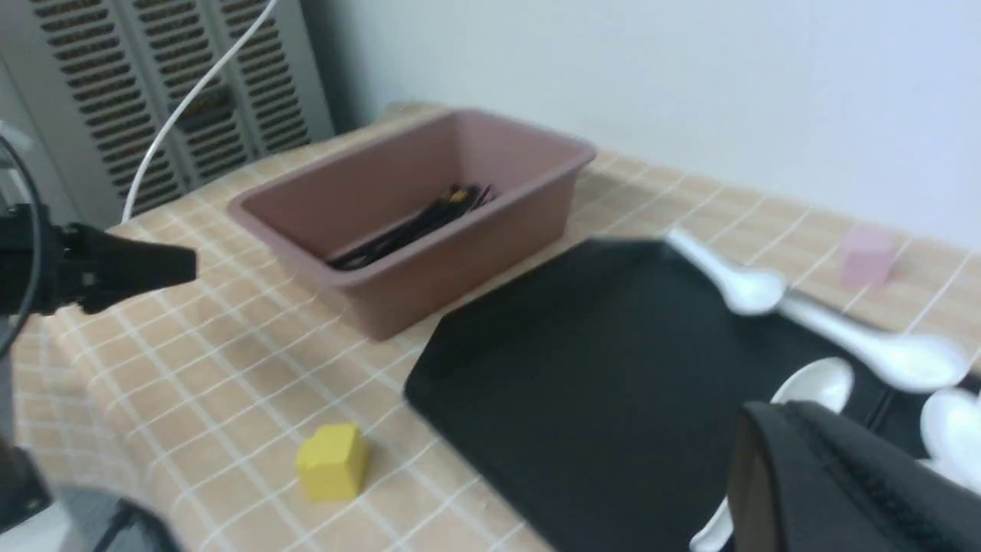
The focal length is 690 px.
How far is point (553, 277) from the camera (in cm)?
66.9
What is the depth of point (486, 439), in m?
0.506
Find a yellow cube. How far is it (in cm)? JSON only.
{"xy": [331, 461], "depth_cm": 47.0}
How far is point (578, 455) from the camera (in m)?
0.486
